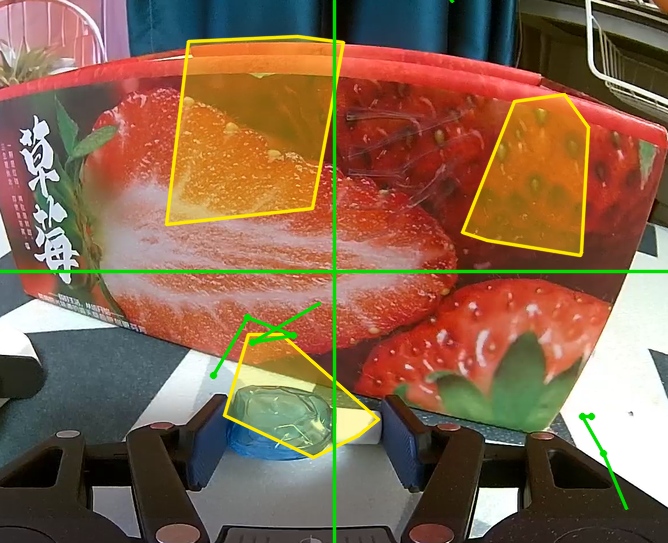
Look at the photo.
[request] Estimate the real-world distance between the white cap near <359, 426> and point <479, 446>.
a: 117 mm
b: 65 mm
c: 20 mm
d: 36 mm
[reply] b
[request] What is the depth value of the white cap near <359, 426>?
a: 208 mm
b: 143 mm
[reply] b
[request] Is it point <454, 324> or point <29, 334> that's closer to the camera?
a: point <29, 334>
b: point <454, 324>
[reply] b
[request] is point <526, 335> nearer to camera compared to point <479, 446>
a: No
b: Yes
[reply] a
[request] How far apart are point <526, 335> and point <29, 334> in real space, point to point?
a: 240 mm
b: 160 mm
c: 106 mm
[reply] a
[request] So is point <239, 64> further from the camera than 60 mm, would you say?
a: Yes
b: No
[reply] a
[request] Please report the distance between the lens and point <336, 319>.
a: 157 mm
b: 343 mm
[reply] a
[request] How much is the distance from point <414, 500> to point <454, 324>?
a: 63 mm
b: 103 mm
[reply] a
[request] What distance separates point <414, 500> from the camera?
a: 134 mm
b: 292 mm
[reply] a
